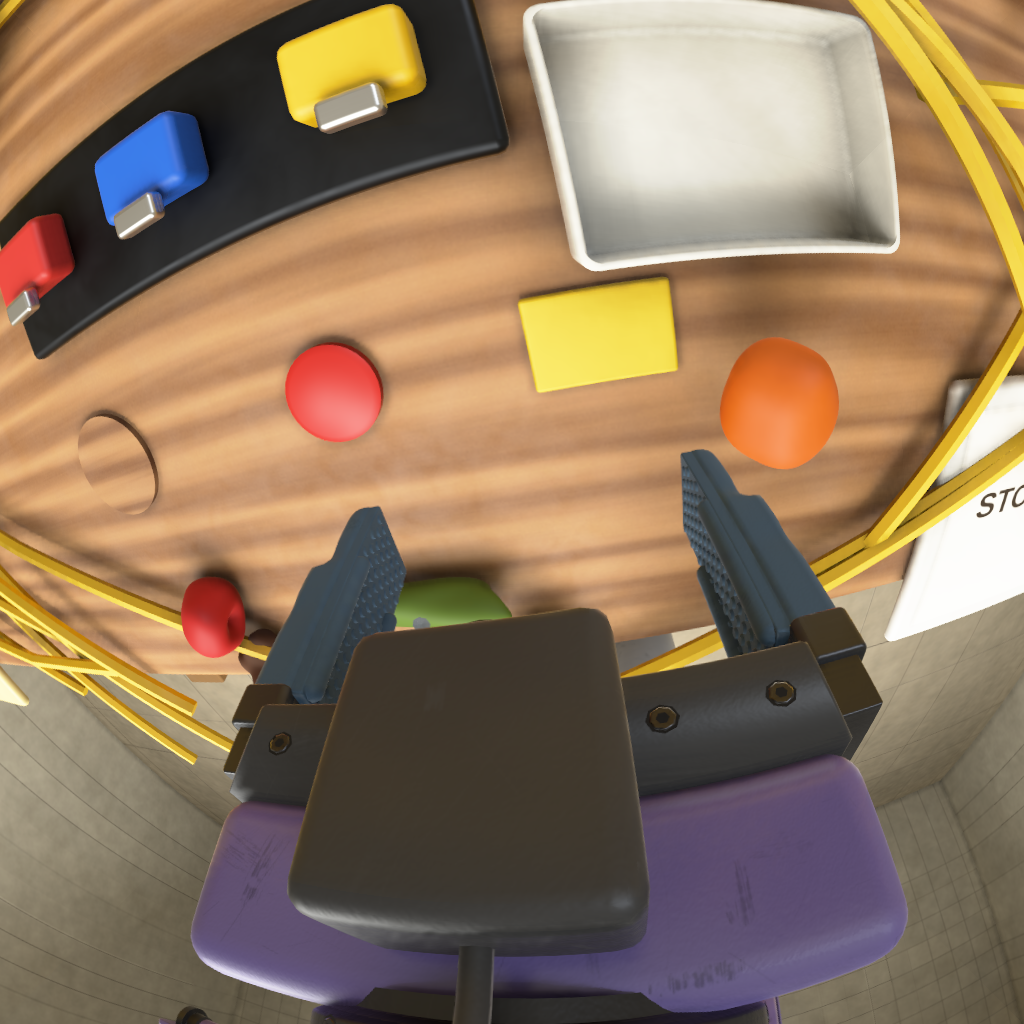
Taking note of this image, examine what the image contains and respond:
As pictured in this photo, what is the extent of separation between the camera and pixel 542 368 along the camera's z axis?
30.3cm

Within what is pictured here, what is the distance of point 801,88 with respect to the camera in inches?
7.47

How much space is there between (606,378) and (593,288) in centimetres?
5.8

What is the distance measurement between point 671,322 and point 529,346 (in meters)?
0.090

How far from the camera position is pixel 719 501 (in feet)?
0.391

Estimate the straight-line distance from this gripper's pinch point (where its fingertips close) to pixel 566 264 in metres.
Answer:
0.189

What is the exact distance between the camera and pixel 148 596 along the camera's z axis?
0.440 meters

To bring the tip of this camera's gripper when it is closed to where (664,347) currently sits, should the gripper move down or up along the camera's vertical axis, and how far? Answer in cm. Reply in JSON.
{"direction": "up", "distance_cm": 10.4}

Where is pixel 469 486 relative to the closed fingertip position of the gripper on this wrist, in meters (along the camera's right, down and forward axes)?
(-0.038, -0.019, 0.199)

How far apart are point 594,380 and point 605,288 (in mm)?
59

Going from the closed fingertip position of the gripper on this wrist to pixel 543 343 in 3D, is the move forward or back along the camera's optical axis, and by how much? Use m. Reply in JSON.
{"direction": "forward", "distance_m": 0.136}

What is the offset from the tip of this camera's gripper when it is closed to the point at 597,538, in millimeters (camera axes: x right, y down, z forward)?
(59, 19, 221)

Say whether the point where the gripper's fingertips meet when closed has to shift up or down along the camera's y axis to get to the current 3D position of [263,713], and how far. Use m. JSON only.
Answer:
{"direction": "down", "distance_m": 0.035}

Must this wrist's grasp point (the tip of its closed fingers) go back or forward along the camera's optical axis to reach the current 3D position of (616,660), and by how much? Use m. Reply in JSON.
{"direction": "back", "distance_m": 0.108}

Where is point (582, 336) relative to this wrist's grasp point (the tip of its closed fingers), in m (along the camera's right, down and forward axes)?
(0.036, -0.108, 0.132)

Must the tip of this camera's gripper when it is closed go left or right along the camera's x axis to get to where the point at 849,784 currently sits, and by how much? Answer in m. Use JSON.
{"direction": "right", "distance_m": 0.035}

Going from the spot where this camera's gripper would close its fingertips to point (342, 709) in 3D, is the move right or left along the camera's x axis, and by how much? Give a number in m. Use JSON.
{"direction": "left", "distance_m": 0.025}

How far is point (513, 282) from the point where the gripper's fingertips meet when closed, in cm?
18.5

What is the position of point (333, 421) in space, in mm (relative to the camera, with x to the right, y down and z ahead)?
(-121, -61, 320)

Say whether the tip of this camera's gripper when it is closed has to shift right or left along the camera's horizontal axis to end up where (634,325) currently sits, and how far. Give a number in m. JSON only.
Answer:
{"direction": "right", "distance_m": 0.068}
